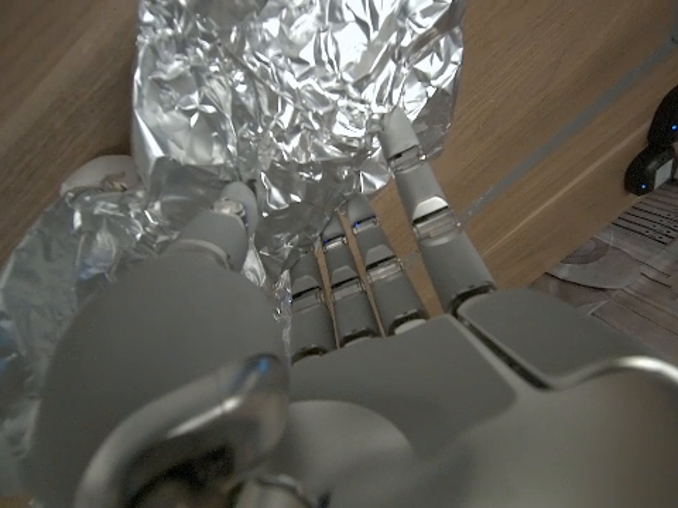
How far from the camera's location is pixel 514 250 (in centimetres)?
51.5

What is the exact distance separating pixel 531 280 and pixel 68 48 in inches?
26.62

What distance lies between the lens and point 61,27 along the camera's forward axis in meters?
0.177

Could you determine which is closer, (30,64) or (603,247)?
(30,64)

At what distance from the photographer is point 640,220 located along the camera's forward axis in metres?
0.572

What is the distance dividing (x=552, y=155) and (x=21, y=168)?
540 mm

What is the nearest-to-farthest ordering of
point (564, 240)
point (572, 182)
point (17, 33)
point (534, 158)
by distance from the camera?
point (17, 33) < point (534, 158) < point (572, 182) < point (564, 240)

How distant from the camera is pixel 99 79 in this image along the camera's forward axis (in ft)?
0.645

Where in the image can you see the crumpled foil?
(295, 85)

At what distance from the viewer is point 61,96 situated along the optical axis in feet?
0.633

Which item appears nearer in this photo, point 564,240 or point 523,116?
point 523,116

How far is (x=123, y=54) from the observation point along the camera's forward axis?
0.195 meters

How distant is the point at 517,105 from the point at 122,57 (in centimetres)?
36.5

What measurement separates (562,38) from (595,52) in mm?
58

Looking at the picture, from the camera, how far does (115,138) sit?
8.53 inches

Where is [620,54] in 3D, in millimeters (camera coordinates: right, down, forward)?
(308, -201, 373)

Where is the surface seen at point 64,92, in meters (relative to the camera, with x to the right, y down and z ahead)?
(-0.177, -0.096, 0.192)

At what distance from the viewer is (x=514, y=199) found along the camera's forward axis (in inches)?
17.51
